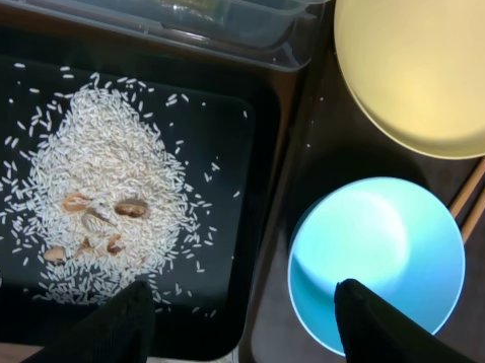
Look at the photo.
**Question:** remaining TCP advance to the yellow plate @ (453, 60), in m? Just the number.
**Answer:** 0.200

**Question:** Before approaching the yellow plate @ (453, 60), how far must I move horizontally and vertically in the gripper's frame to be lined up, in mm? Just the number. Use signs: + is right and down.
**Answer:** 165, -45

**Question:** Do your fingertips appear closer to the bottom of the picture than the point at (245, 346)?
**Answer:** no

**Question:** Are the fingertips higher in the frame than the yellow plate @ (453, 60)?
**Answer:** no

